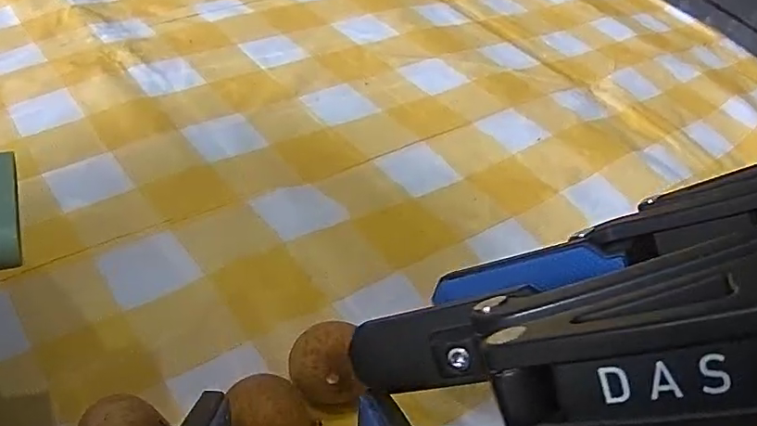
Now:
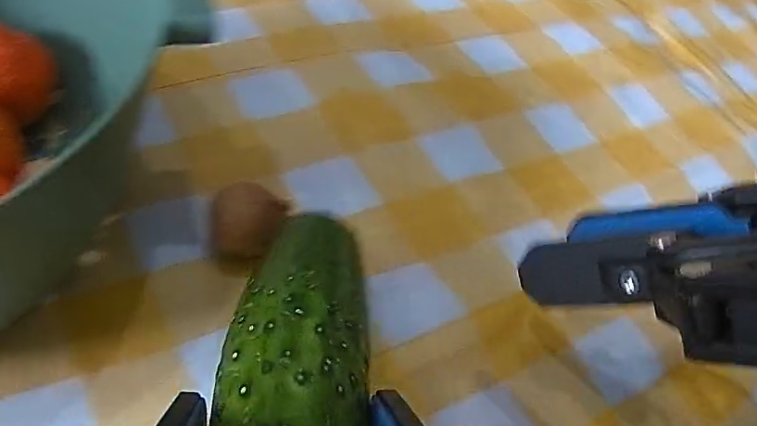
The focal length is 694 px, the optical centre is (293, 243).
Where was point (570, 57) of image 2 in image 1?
[511, 154]
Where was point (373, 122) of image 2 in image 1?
[278, 290]
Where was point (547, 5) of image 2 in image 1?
[475, 91]
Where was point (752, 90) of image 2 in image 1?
[721, 151]
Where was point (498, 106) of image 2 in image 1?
[429, 239]
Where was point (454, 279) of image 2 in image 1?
out of view
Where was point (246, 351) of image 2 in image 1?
out of view
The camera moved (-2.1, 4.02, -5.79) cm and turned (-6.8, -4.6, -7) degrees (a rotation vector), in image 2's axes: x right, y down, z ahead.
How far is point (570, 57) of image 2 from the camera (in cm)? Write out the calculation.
Match in image 1: (511, 154)
Lens distortion: too large to triangulate
Depth: about 35.1 cm
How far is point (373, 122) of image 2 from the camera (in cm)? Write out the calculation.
Match in image 1: (278, 290)
Lens distortion: small
With the camera's turn undone = (278, 290) rotated by (6.8, 4.6, 7) degrees = (333, 209)
Disparity in y = 209 - 122 = 87 px
Pixels from centre = 209 - 243 = -34 px
Depth = (focal length * move down - pixels from centre * move ahead) / disparity = (694 * 4.02 - (-34) * (-5.79)) / 87 = (2789.88 - 196.86) / 87 = 2593.02 / 87 = 29.8 cm
